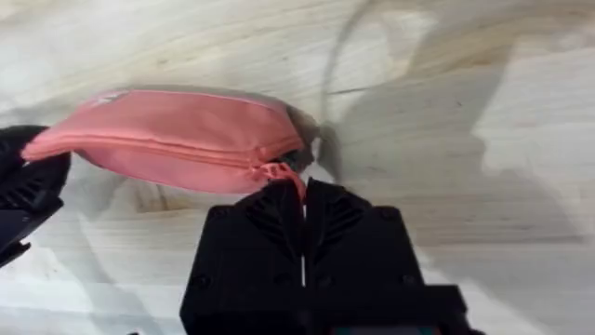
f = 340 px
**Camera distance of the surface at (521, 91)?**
23.1cm

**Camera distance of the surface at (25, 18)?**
35.4cm

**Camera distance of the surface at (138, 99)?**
27.4cm

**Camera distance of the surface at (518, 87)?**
23.1cm

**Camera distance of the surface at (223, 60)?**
29.5cm

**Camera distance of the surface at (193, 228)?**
35.6cm

